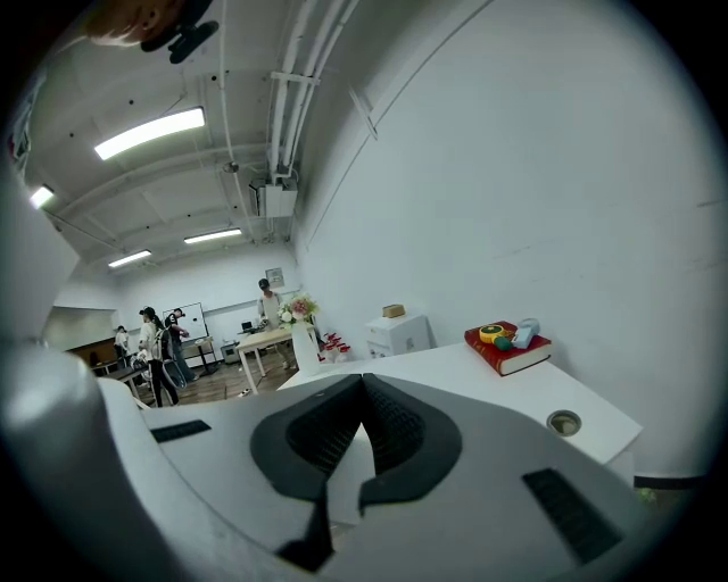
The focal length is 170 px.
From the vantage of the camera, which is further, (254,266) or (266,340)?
(254,266)

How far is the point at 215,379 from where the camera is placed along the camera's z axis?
8.660 ft

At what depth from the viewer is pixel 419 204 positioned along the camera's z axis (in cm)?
86.1

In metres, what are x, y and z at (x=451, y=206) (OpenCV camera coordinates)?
(0.414, -0.384, 0.704)

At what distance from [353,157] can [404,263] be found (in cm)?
107.0

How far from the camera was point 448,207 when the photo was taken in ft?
2.355

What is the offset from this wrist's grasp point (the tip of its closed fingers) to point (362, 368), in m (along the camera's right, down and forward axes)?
(0.008, 0.266, 0.539)

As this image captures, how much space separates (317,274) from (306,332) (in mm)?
2418

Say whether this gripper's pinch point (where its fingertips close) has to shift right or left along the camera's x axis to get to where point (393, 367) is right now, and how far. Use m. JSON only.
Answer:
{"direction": "right", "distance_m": 0.121}

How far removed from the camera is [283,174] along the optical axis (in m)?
1.967

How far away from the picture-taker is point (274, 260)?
15.654 ft

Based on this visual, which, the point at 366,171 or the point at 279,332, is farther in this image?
the point at 279,332

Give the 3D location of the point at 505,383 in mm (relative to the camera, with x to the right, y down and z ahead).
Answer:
(355, 236, 319)

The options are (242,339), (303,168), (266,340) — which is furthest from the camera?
(242,339)

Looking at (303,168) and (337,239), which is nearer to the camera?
(337,239)

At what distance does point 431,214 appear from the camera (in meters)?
0.809

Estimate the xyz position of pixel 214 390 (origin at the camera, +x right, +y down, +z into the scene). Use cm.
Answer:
(-252.2, 174.5, 213.3)

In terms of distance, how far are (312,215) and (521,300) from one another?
2858 mm

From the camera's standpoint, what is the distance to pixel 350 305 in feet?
6.551

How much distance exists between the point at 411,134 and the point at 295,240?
416.5 centimetres

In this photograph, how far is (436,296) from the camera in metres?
0.908

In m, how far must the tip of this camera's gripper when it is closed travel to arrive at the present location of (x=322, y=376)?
0.641

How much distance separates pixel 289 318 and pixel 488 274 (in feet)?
2.764

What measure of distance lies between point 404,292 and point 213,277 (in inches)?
206.61

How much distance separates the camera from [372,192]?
3.906 feet

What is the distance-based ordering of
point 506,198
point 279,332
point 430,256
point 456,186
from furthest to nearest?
point 279,332 → point 430,256 → point 456,186 → point 506,198

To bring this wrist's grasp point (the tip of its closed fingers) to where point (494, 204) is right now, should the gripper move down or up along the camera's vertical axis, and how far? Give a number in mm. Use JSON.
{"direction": "up", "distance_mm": 384}
